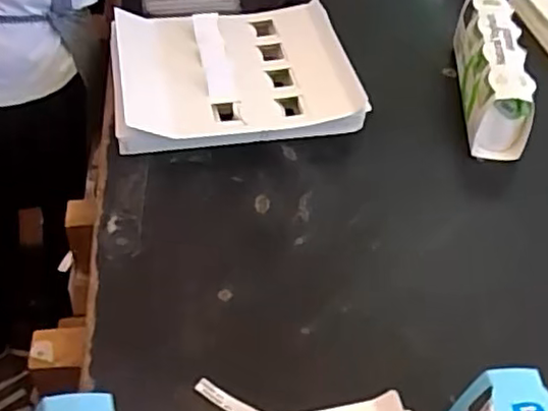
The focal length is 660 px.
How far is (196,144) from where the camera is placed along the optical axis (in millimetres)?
836

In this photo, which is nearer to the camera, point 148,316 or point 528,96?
point 148,316

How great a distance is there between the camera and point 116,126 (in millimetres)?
813

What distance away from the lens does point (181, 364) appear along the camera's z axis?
62.3cm

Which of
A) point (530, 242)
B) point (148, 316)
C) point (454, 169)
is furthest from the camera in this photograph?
point (454, 169)

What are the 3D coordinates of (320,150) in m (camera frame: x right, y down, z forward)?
(0.061, -0.072, 0.862)

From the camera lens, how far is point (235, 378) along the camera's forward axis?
2.032 ft

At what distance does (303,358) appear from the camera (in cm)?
63.8

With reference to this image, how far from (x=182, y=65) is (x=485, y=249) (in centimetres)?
46.9

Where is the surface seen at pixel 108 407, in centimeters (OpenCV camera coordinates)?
(-11.6, 14.2, 46.2)

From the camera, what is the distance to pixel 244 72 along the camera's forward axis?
0.91 meters

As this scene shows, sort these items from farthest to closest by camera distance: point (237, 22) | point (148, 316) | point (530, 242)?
point (237, 22)
point (530, 242)
point (148, 316)

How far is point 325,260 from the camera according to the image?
2.376 feet

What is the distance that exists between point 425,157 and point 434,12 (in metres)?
0.42

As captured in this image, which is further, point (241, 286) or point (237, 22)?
point (237, 22)

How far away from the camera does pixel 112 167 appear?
816 millimetres

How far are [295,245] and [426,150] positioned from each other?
0.26 meters

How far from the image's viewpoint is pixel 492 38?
2.908 feet

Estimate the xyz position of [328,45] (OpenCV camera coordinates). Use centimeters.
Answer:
(7.8, -22.8, 94.9)

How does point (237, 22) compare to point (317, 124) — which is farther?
point (237, 22)

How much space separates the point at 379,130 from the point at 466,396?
449 mm

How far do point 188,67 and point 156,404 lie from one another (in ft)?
1.60

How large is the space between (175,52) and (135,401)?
1.682 feet
